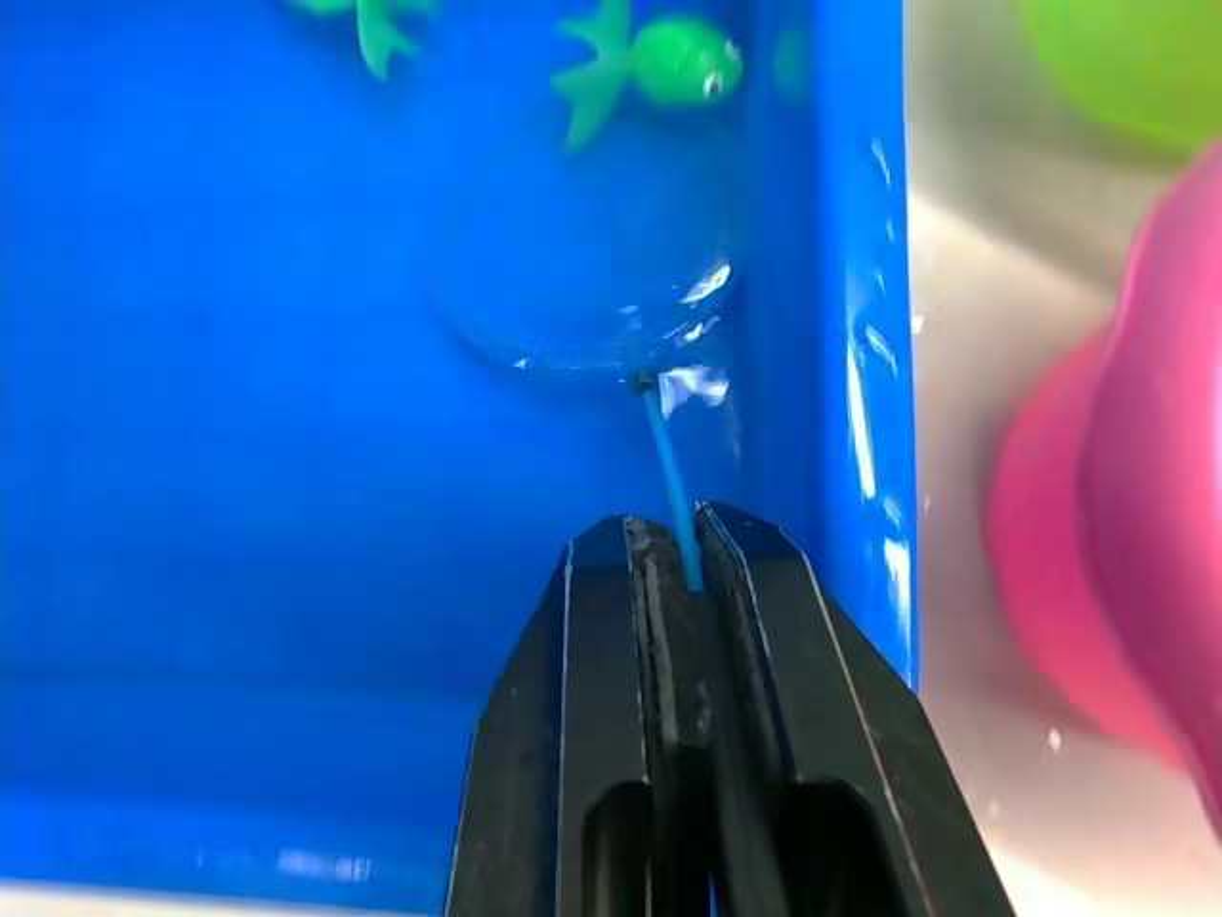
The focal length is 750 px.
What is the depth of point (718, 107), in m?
0.151
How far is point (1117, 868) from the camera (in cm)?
14.0
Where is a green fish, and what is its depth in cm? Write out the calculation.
Pixel: (671, 58)
Edge pixels: (552, 87), (719, 32)
Apparent span = sqrt((719 - 552)^2 + (87 - 32)^2) = 176 px
Physical span ≈ 3.6 cm
Depth = focal length * physical span / apparent span = 750 * 3.6 / 176 = 15.3 cm
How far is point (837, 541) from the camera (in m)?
0.085
